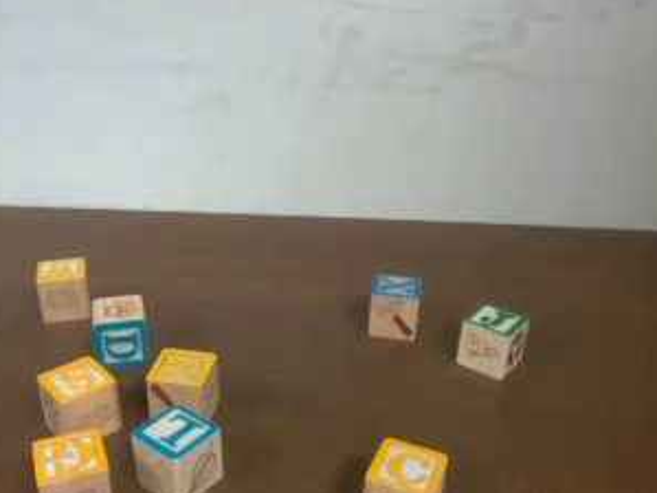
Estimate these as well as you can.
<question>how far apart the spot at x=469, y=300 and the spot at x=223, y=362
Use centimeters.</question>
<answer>I get 18.6 centimeters.</answer>
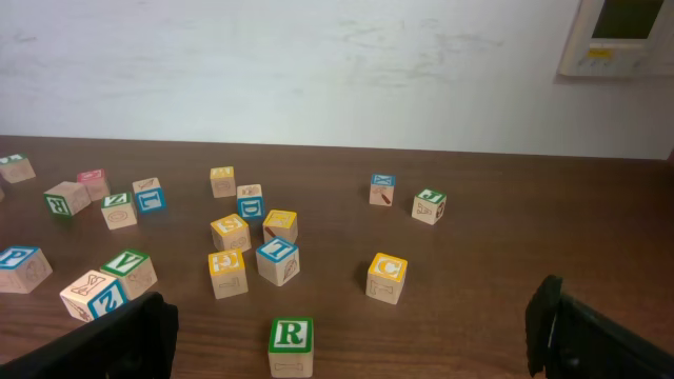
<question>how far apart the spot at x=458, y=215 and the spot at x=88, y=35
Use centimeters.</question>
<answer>I get 63.9 centimeters.</answer>
